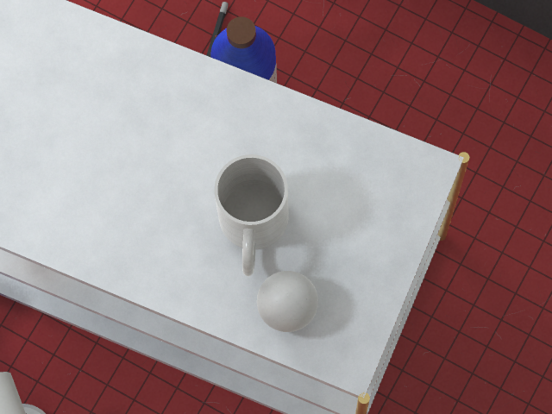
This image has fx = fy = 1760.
The mug at (252,201) from pixel (114,13), distance? I need it in m. Leave out the unit. 0.46
How far from the camera would you say the mug at (252,201) is? I need it in m. Leave out the unit. 1.67
Give me the depth of pixel (336,184). I need it in m. Leave out the unit. 1.68
Give me the range from the camera to pixel (6,54). I need it in m. Leave out the unit. 1.72
Distance of pixel (1,227) from the lens? I need it in m. Leave out the unit. 1.67
Straight-line distance, pixel (336,184) to pixel (6,54)? I need it in m. Leave out the unit. 0.35
Camera-to-pixel (8,263) range? I need it in m. Leave out the unit. 1.80
Pixel (540,285): less than 3.4 m from camera? Yep.
